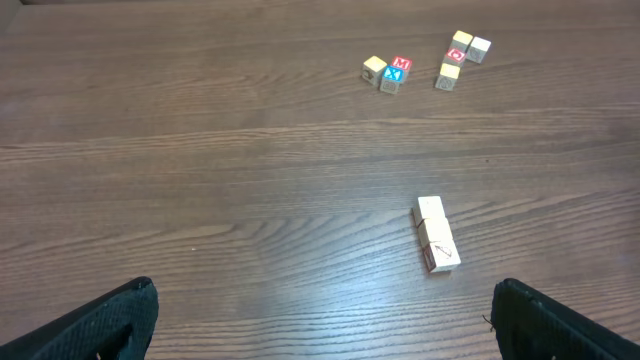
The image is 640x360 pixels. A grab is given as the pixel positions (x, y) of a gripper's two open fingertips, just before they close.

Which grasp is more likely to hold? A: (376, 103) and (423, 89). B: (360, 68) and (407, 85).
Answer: B

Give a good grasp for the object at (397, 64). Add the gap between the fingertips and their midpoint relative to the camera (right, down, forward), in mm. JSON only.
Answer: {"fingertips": [[358, 71], [409, 82]], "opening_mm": 90, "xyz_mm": [109, -181, 564]}

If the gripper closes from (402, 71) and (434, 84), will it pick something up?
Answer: No

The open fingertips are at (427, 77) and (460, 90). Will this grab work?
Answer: Yes

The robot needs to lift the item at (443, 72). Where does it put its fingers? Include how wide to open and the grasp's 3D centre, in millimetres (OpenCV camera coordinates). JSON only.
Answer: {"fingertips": [[431, 77], [459, 86]], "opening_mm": 50, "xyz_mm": [215, -172, 562]}

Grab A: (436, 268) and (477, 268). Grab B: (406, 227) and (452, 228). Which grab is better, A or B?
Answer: B

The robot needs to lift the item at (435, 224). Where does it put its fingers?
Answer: [[403, 235], [459, 233]]

